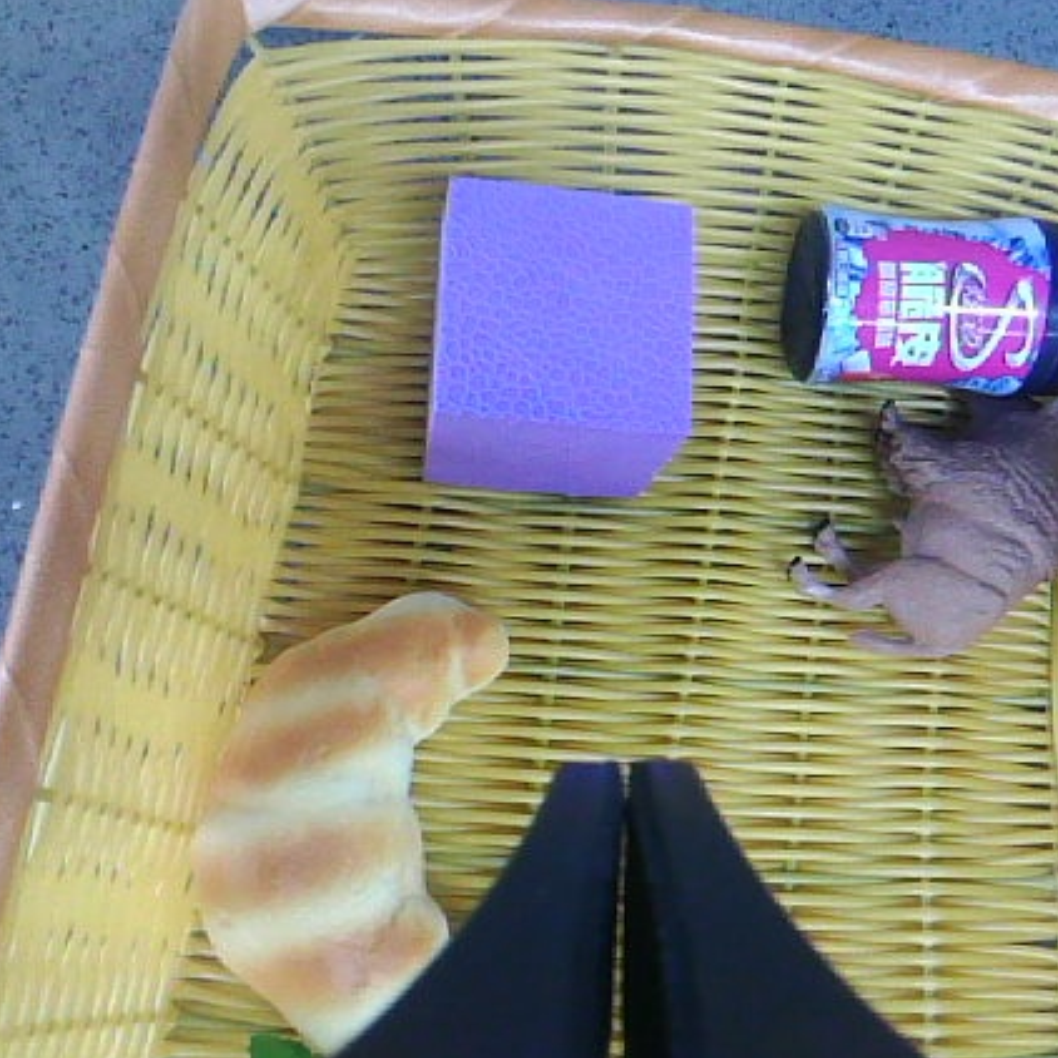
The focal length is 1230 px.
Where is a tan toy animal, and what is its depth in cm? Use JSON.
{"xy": [996, 517], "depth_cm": 32.2}
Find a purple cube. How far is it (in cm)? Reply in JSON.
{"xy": [562, 354], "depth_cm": 28.7}
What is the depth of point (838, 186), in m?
0.347
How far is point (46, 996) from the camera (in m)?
0.243
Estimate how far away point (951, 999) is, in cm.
31.2
